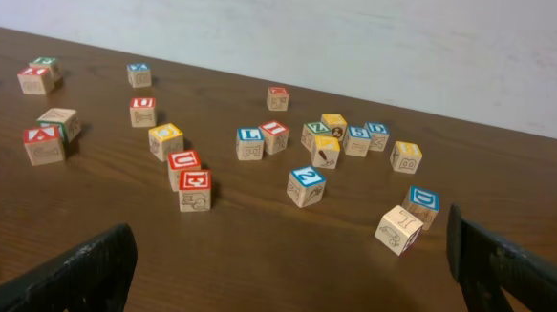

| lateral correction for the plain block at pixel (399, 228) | Right 10.5 centimetres |
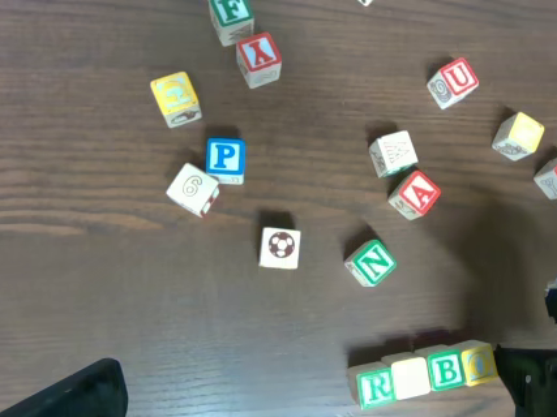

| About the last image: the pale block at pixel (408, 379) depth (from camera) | 34.4 centimetres |
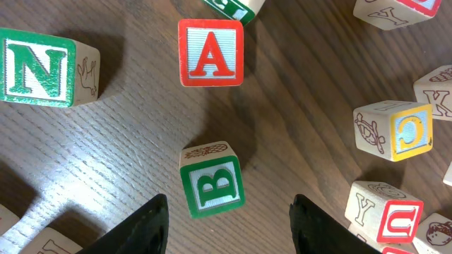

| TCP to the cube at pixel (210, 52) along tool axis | 3.8 centimetres |
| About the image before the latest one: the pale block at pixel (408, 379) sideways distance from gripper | Right 6.7 centimetres |
